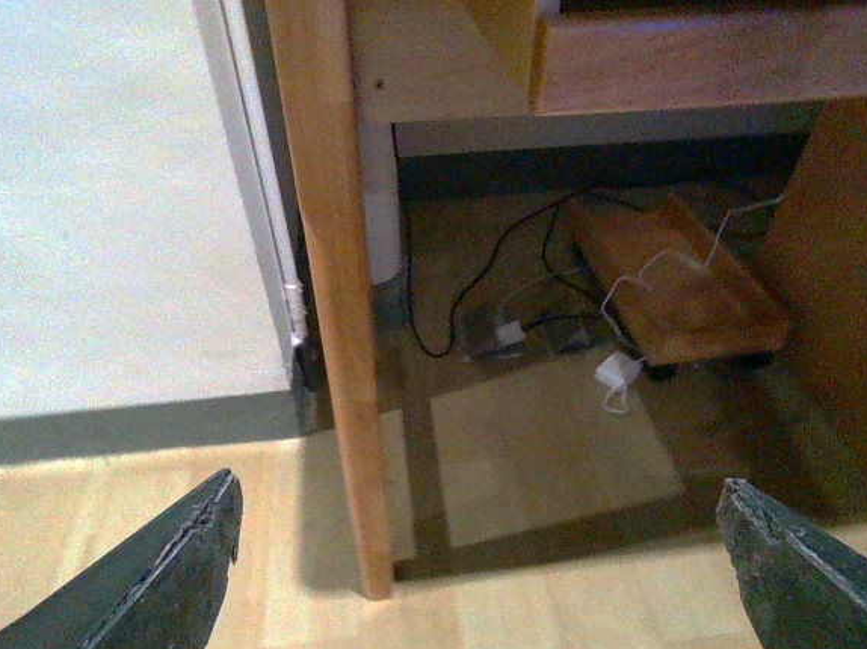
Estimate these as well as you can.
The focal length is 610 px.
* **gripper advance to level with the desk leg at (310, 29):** 0.271m
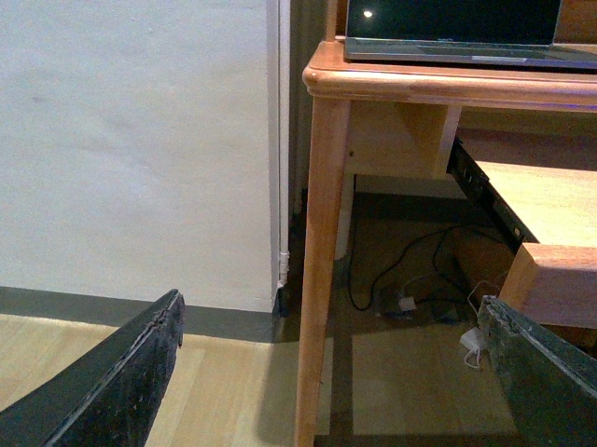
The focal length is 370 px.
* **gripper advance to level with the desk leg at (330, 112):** 0.306m
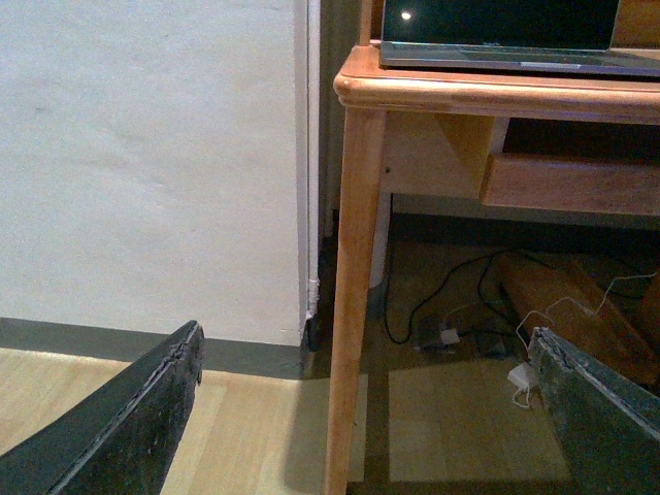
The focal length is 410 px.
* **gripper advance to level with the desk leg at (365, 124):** 0.307m
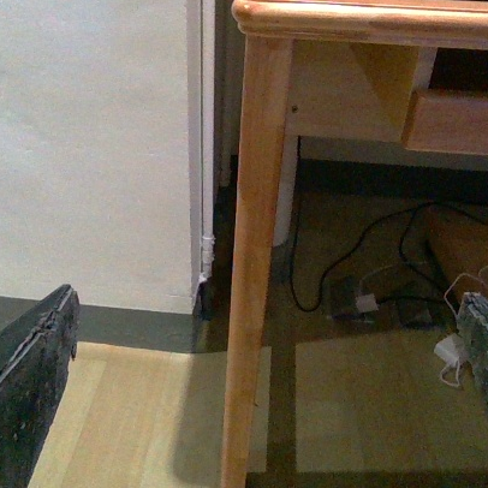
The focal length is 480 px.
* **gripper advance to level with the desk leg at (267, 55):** 0.308m
